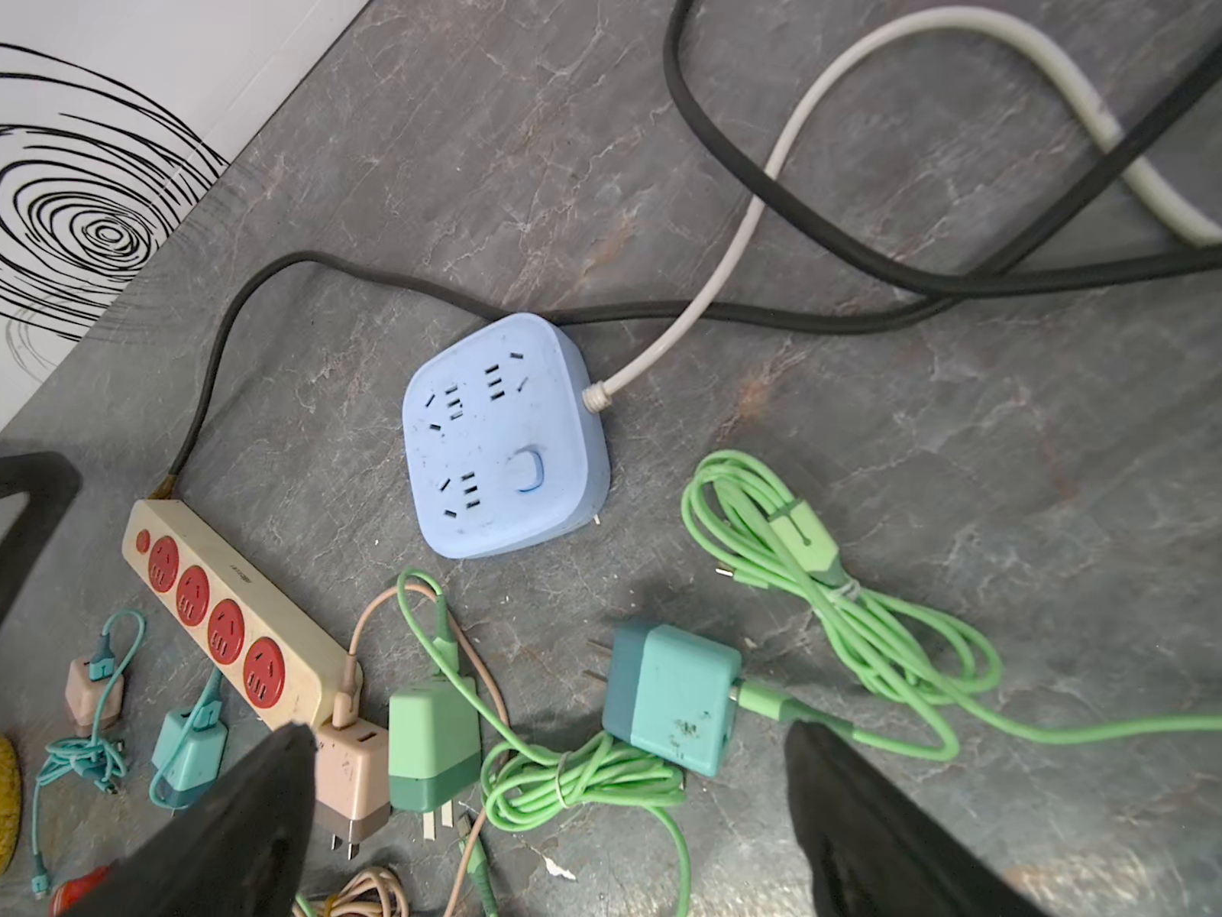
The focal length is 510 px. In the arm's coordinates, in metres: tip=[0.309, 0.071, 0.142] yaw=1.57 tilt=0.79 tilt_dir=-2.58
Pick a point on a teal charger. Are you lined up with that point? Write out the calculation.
Teal charger: at (676, 708)
Spot straight below the gripper: (692, 654)
Gap right in the image: about -0.007 m
Gap up in the image: about -0.018 m
Image right, in the arm's axes = (cos(yaw), sin(yaw)) = (cos(1.57), sin(1.57)) = (0.001, 1.000)
Image up, in the arm's axes = (-sin(yaw), cos(yaw)) = (-1.000, 0.001)
Move = gap right * image right + gap up * image up = -0.007 * (0.001, 1.000) + (-0.018) * (-1.000, 0.001) = (0.018, -0.007) m
Goal = tip + move = (0.309, 0.071) + (0.018, -0.007) = (0.327, 0.064) m
Length of the move = sqrt(0.018^2 + (-0.007)^2) = 0.019 m
Lined up (within 0.02 m)? 0.019 < 0.02, so yes
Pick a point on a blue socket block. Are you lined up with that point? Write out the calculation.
Blue socket block: at (508, 438)
Spot straight below the gripper: (692, 654)
Gap right in the image: about -0.079 m
Gap up in the image: about 0.083 m
Image right, in the arm's axes = (cos(yaw), sin(yaw)) = (cos(1.57), sin(1.57)) = (0.001, 1.000)
Image up, in the arm's axes = (-sin(yaw), cos(yaw)) = (-1.000, 0.001)
Move = gap right * image right + gap up * image up = -0.079 * (0.001, 1.000) + 0.083 * (-1.000, 0.001) = (-0.083, -0.079) m
Goal = tip + move = (0.309, 0.071) + (-0.083, -0.079) = (0.226, -0.008) m
Length of the move = sqrt((-0.083)^2 + (-0.079)^2) = 0.115 m
Lined up (within 0.02 m)? 0.115 >= 0.02, so no
